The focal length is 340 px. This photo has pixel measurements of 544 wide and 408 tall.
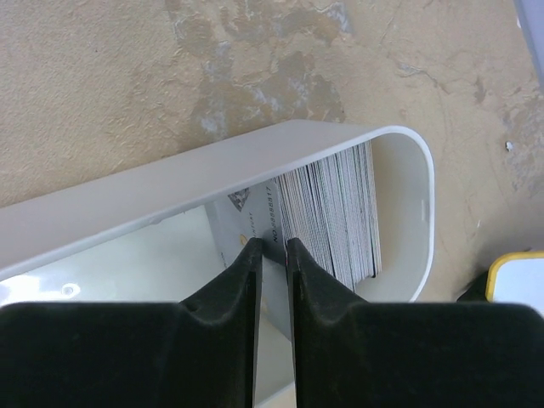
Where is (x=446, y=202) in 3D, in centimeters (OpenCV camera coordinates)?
(15.5, -0.5, 30.4)

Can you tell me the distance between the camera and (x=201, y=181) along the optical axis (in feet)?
0.383

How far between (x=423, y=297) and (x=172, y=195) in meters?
0.298

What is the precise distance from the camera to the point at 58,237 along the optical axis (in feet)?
0.313

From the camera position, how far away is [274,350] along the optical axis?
0.518 feet

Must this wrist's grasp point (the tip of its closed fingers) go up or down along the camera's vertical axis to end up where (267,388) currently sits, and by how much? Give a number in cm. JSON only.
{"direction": "down", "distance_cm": 6.2}

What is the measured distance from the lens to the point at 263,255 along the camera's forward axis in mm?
155

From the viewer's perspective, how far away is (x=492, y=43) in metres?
0.275

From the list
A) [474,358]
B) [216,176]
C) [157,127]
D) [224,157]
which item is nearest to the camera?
[474,358]

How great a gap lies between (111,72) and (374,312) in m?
0.160

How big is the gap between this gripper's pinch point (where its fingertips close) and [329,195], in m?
0.032

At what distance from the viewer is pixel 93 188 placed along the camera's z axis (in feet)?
0.469

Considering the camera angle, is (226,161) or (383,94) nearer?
(226,161)

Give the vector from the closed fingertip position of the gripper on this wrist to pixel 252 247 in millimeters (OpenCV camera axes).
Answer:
(-9, -1, -21)

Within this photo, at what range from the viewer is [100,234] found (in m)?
0.092

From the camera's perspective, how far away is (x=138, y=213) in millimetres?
100

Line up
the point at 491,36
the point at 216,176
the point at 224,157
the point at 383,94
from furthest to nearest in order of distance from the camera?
the point at 491,36 → the point at 383,94 → the point at 224,157 → the point at 216,176

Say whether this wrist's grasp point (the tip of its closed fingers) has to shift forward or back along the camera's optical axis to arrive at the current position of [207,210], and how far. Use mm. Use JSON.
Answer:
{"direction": "forward", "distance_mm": 38}

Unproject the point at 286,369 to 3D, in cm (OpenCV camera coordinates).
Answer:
(0.4, 7.3, 15.1)

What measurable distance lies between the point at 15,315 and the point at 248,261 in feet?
0.261

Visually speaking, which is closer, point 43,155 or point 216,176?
point 216,176

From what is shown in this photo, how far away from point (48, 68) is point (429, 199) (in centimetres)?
17.5

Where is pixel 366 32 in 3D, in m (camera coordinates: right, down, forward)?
(0.057, -0.112, 0.210)

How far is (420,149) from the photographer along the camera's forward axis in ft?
0.474

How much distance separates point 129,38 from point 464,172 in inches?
11.38

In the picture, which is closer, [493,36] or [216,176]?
[216,176]

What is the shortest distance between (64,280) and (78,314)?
0.156 metres
